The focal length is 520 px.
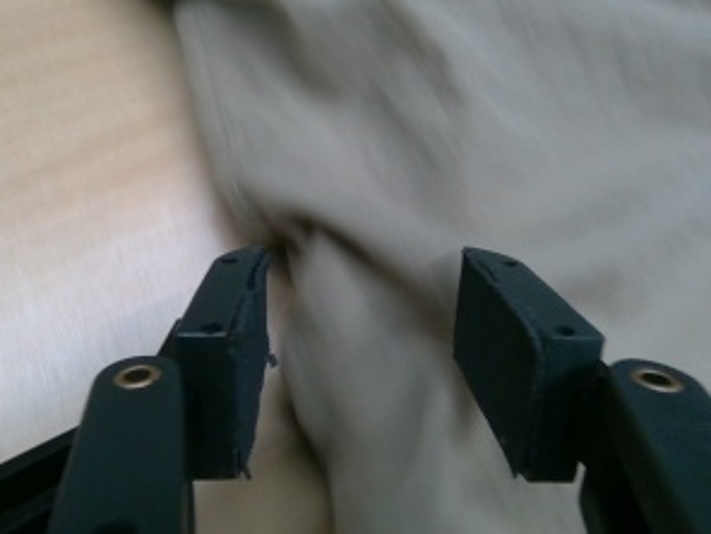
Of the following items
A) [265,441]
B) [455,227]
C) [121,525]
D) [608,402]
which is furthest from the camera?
[455,227]

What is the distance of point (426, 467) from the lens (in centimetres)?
9.9

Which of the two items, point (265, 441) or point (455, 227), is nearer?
point (265, 441)

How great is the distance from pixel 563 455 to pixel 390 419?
3.3 cm

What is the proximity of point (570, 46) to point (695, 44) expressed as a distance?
49 millimetres

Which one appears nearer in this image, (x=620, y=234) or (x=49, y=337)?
(x=49, y=337)

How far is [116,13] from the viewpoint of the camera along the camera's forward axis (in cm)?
16.8

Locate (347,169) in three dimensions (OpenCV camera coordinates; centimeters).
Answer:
(-0.3, -2.7, 14.4)

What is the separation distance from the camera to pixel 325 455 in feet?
0.321

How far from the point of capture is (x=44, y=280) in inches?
4.88

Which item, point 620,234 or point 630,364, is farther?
point 620,234

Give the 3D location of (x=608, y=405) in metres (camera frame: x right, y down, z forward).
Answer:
(0.032, 0.018, 0.069)

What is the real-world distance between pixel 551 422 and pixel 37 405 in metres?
0.106

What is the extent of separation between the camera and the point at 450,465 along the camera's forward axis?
10.1 cm

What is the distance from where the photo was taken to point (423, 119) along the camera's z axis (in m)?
0.157

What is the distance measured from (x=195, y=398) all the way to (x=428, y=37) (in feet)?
0.455

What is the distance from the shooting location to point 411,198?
14.4 centimetres

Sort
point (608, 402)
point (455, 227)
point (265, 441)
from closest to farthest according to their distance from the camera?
point (608, 402) < point (265, 441) < point (455, 227)

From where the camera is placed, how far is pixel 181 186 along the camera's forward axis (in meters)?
0.145

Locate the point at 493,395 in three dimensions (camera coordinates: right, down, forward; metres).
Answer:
(0.022, 0.021, 0.087)

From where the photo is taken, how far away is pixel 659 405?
6.5cm

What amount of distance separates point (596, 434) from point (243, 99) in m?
0.127
